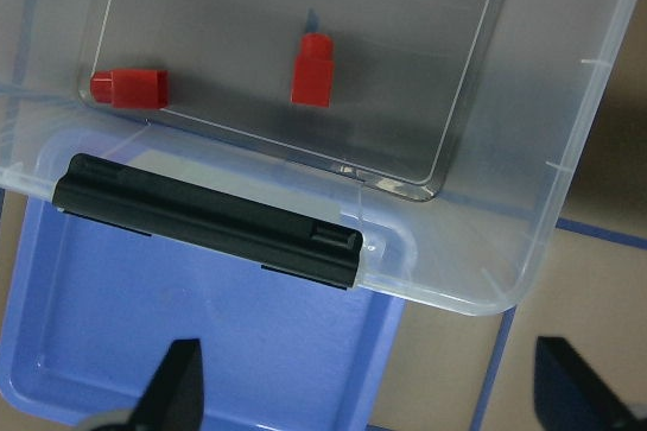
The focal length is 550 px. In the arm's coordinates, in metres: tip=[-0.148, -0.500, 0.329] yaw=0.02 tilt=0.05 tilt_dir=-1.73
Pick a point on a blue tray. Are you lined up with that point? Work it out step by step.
Blue tray: pixel (295, 348)
Where the gripper would land: (345, 157)
Offset right in the image ≈ -0.048 m
Offset up in the image ≈ -0.180 m
Image right, in the arm's axes = (cos(yaw), sin(yaw)) = (cos(0.02), sin(0.02)) = (1.000, 0.020)
Image up, in the arm's axes = (-sin(yaw), cos(yaw)) = (-0.020, 1.000)
Move = offset right × image right + offset up × image up = -0.048 × (1.000, 0.020) + (-0.180) × (-0.020, 1.000) = (-0.044, -0.181) m
New position = tip + move = (-0.148, -0.500) + (-0.044, -0.181) = (-0.192, -0.681) m
Length of the move = √((-0.044)² + (-0.181)²) = 0.186 m
Lined up (within 0.02 m)? 0.186 ≥ 0.02, so no
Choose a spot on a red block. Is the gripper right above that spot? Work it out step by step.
Red block: pixel (118, 87)
Where the gripper would land: (345, 157)
Offset right in the image ≈ -0.184 m
Offset up in the image ≈ 0.064 m
Image right, in the arm's axes = (cos(yaw), sin(yaw)) = (cos(0.02), sin(0.02)) = (1.000, 0.020)
Image up, in the arm's axes = (-sin(yaw), cos(yaw)) = (-0.020, 1.000)
Move = offset right × image right + offset up × image up = -0.184 × (1.000, 0.020) + 0.064 × (-0.020, 1.000) = (-0.185, 0.060) m
New position = tip + move = (-0.148, -0.500) + (-0.185, 0.060) = (-0.333, -0.440) m
Length of the move = √((-0.185)² + 0.060²) = 0.194 m
Lined up (within 0.02 m)? 0.194 ≥ 0.02, so no
